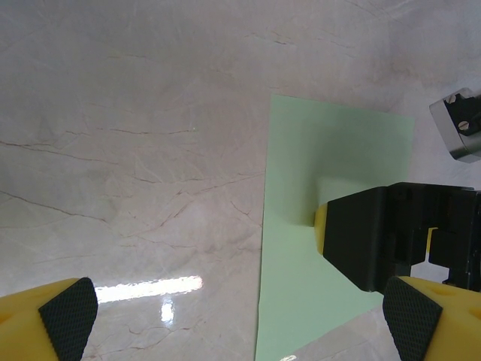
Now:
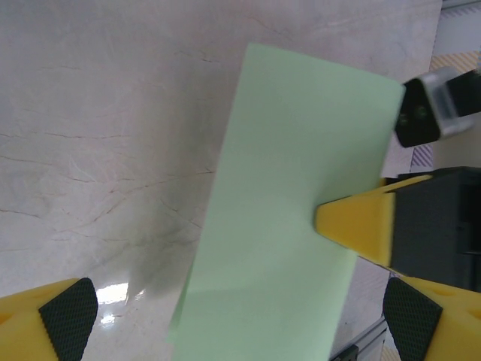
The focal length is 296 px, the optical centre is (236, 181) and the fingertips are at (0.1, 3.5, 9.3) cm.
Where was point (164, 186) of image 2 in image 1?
[234, 187]
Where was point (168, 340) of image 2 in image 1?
[237, 356]
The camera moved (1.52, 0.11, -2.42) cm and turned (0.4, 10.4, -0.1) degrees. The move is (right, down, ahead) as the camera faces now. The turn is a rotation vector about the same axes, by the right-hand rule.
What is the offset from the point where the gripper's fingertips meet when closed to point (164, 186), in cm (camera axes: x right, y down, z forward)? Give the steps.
Same point in image 1: (234, 187)
Lens distortion: small
With the camera's turn undone = (234, 187) rotated by (-0.4, -10.4, 0.1) degrees = (180, 189)
Disparity in x = 180 - 164 = 16 px
Pixels from centre = 180 - 236 = -56 px
Depth = (focal length * move right - pixels from centre * move ahead) / disparity = (296 * 1.52 - (-56) * (-2.42)) / 16 = (449.92 - 135.52) / 16 = 314.4 / 16 = 19.6 cm
Right of the camera = (x - centre x) * depth / focal length = (164 - 236) * 19.6 / 296 = -4.8 cm
Down from the camera = (y - centre y) * depth / focal length = (186 - 181) * 19.6 / 296 = 0.3 cm
Offset = (right, down, depth) - fingertips = (-4.8, 0.3, 19.6) - (0.1, 3.5, 9.3) = (-4.9, -3.2, 10.3) cm
Is that point where the fingertips would close? no
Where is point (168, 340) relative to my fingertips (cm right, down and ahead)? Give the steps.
Same point in image 1: (237, 356)
Lens distortion: small
With the camera's turn undone = (237, 356) rotated by (-0.4, -10.4, 0.1) degrees = (182, 362)
Disparity in y = 362 - 340 = 22 px
Pixels from centre = 362 - 181 = 181 px
Depth = (focal length * move down - pixels from centre * move ahead) / disparity = (296 * 0.11 - 181 * (-2.42)) / 22 = (32.56 - (-438.02)) / 22 = 470.58 / 22 = 21.4 cm
Right of the camera = (x - centre x) * depth / focal length = (168 - 236) * 21.4 / 296 = -4.9 cm
Down from the camera = (y - centre y) * depth / focal length = (340 - 181) * 21.4 / 296 = 11.5 cm
Offset = (right, down, depth) - fingertips = (-4.9, 11.5, 21.4) - (0.1, 3.5, 9.3) = (-5.0, 8.0, 12.1) cm
Is that point where the fingertips would close? no
